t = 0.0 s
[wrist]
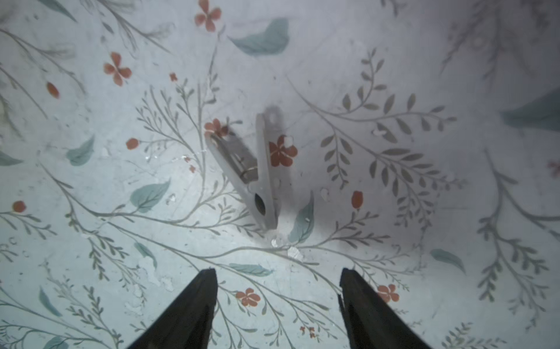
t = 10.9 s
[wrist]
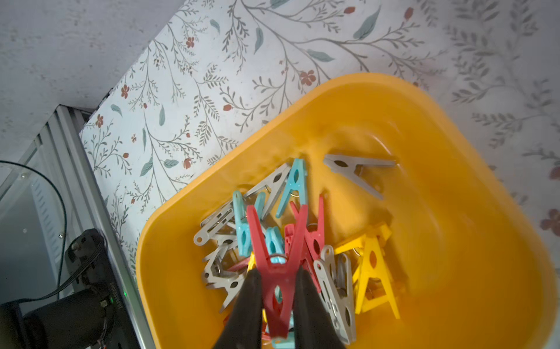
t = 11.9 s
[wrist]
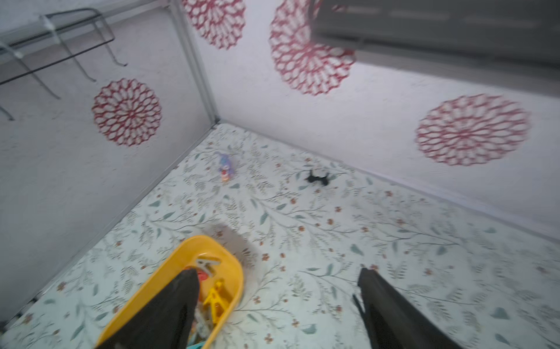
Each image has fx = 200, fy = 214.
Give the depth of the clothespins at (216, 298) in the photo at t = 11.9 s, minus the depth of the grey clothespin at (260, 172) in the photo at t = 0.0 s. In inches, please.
11 inches
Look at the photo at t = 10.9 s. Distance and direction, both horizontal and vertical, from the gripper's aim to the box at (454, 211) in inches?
Right 5 inches; up 0 inches
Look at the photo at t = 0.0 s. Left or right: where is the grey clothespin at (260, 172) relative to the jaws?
Left
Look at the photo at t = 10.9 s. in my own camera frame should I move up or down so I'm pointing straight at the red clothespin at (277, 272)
Up
